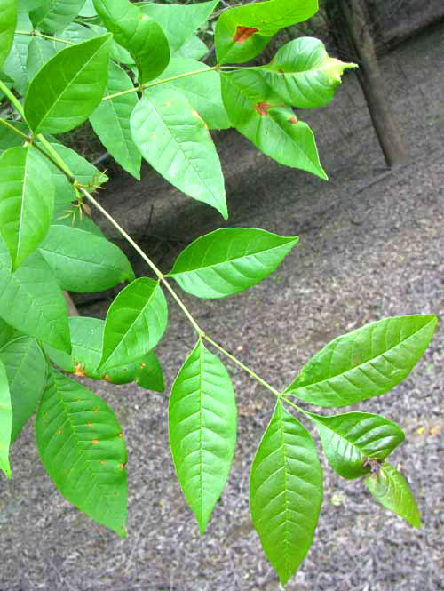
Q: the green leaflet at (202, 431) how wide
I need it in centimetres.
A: 3.0
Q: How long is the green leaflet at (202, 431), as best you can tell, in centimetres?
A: 8.6
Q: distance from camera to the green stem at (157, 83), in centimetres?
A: 47.9
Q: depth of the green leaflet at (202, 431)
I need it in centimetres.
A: 42.1
